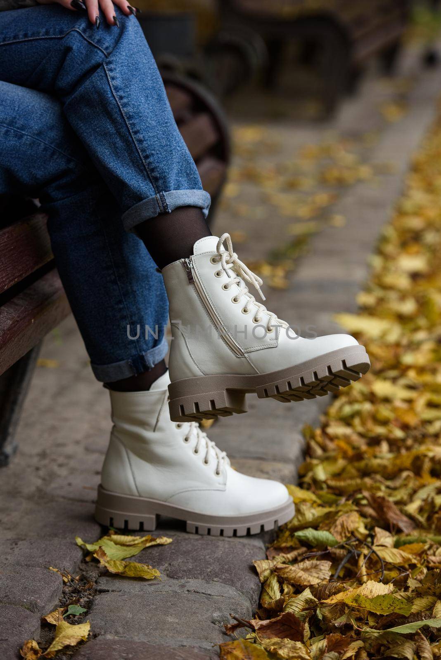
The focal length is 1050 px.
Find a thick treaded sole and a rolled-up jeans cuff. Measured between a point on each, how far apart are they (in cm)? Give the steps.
Thick treaded sole: at (265, 385), depth ≈ 141.7 cm
Rolled-up jeans cuff: at (165, 206), depth ≈ 139.7 cm
Offset in the image plane ≈ 27.5 cm
Depth offset = 141.7 - 139.7 = 2.0 cm
Distance = √(offset in the image plane² + depth offset²) = √(27.5² + 2.0²) = 27.6 cm
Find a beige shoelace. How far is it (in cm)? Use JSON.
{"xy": [247, 276], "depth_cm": 147.2}
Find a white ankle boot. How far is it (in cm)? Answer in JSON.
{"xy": [241, 340], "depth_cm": 142.1}
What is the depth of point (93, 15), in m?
1.414
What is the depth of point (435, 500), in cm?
163.6
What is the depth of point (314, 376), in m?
1.392
